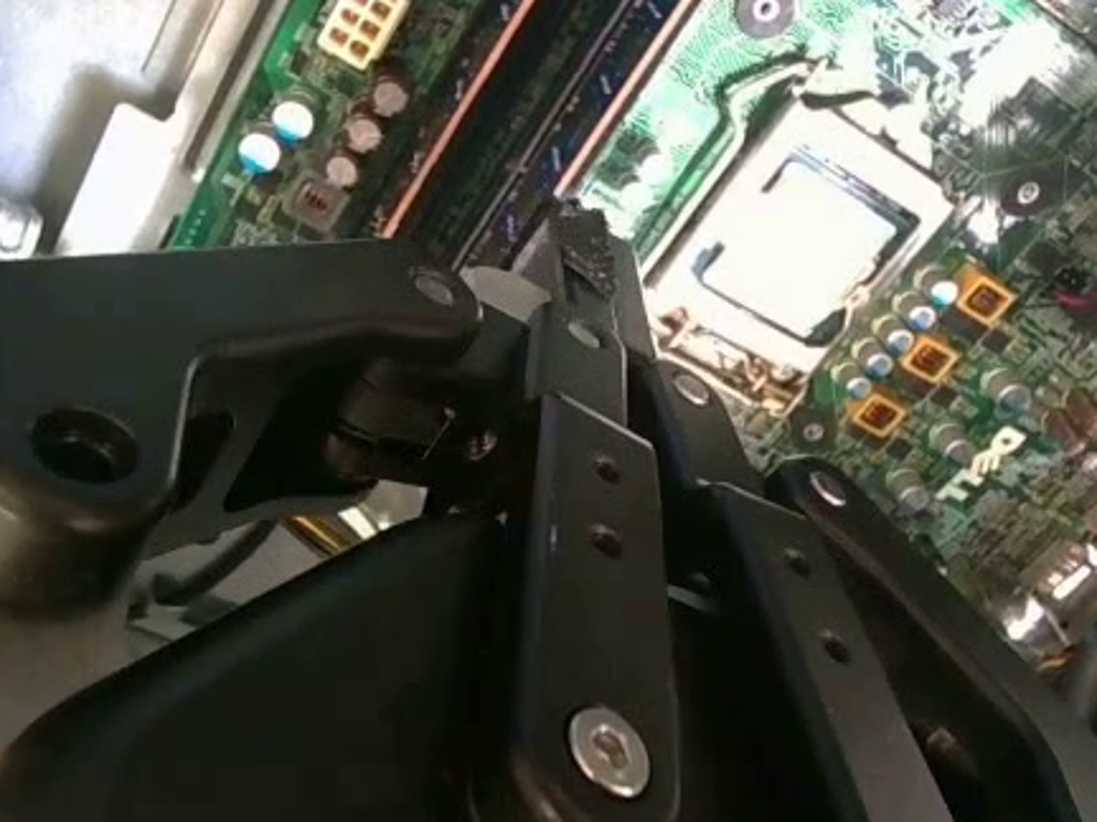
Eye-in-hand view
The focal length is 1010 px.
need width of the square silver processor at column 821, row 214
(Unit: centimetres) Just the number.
5.6
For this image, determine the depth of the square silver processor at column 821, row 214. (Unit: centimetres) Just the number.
21.7
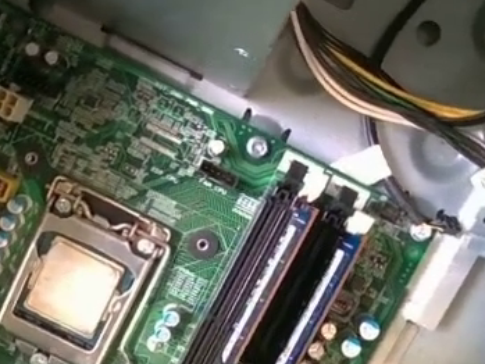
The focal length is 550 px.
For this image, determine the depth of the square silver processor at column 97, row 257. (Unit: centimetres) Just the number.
21.5
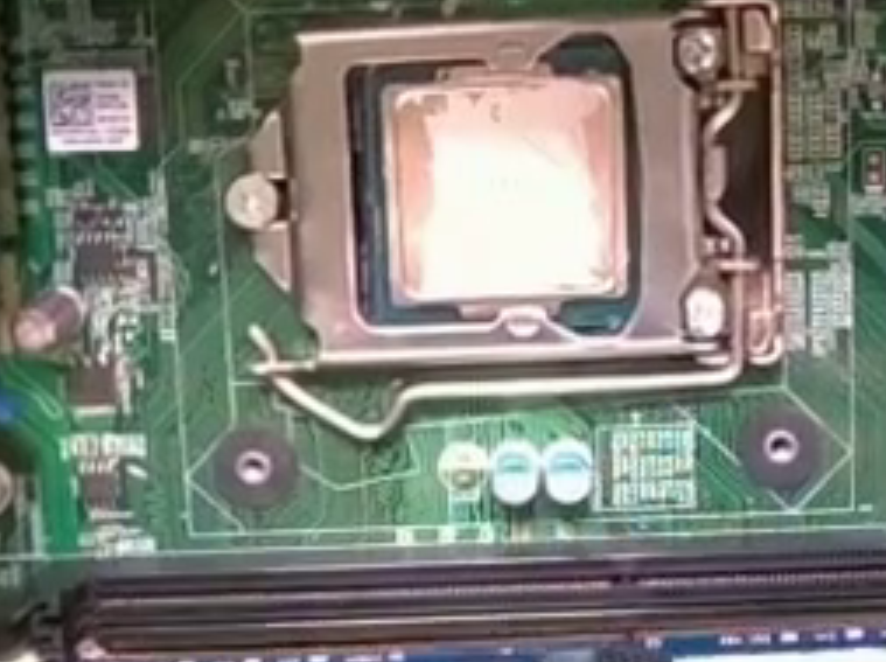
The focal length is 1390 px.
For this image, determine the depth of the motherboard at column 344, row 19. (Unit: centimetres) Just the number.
18.8
